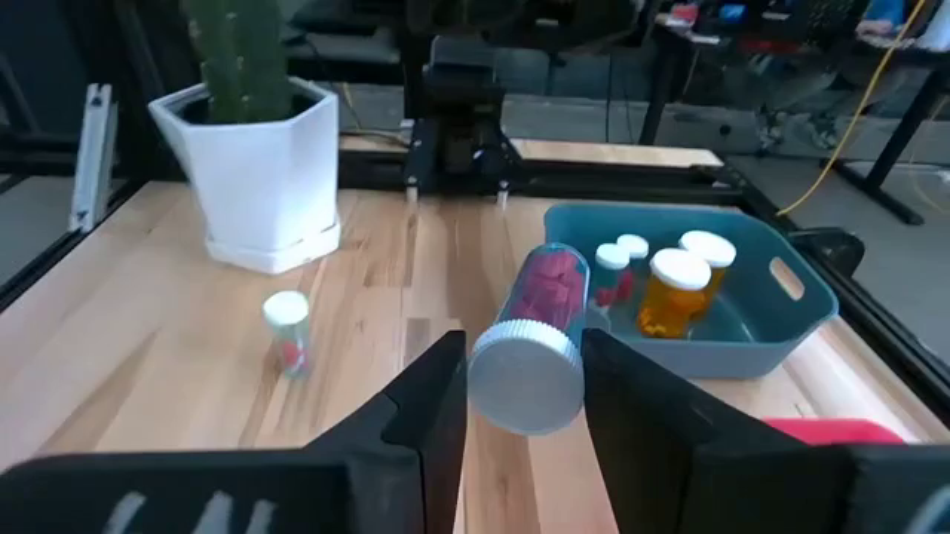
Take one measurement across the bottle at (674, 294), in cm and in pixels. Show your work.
Real size: about 4.6 cm
Endpoints: (646, 288), (702, 301)
Size in the image = sqrt((702 - 646)^2 + (301 - 288)^2) = 57 px
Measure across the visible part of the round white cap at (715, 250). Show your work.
Real size: about 4.4 cm
Endpoints: (687, 233), (732, 261)
Size in the image = sqrt((732 - 687)^2 + (261 - 233)^2) = 53 px
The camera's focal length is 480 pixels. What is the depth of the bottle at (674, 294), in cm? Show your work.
Distance = focal length * real size / size in the image = 480 * 4.6 / 57 = 38.7 cm
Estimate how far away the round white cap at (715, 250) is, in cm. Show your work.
Distance = focal length * real size / size in the image = 480 * 4.4 / 53 = 39.8 cm
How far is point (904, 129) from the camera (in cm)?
265.8
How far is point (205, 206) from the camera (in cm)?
40.9
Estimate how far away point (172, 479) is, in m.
0.035
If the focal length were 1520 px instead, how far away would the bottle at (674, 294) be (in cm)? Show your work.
Distance = focal length * real size / size in the image = 1520 * 4.6 / 57 = 122.7 cm
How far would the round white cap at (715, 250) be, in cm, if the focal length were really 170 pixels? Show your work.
Distance = focal length * real size / size in the image = 170 * 4.4 / 53 = 14.1 cm
